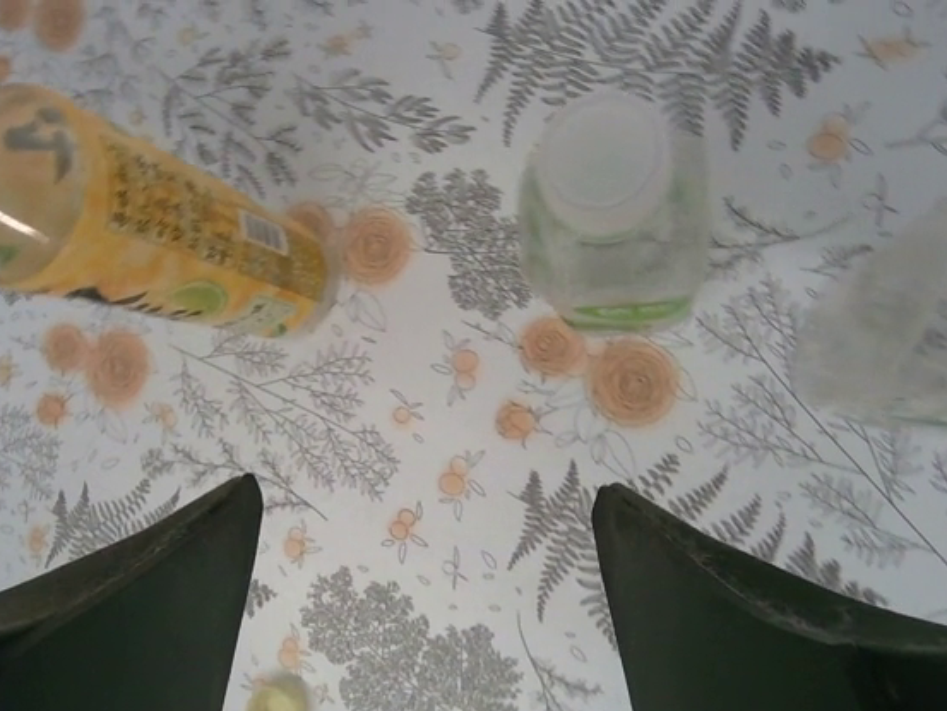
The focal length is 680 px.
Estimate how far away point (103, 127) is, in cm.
20.5
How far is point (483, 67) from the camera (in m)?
0.333
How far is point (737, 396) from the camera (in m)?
0.297
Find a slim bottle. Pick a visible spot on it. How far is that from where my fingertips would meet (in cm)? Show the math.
Where the fingertips would meet: at (425, 495), depth ≈ 14.9 cm
Slim bottle: at (47, 201), depth ≈ 19.0 cm
Forward = object depth - fingertip depth = 19.0 - 14.9 = 4.1 cm
Right of the fingertips ≈ -10.8 cm
Down from the fingertips ≈ -7.8 cm
Straight-line distance = sqrt(forward^2 + right^2 + down^2) = sqrt(4.1^2 + (-10.8)^2 + (-7.8)^2) = 13.9 cm
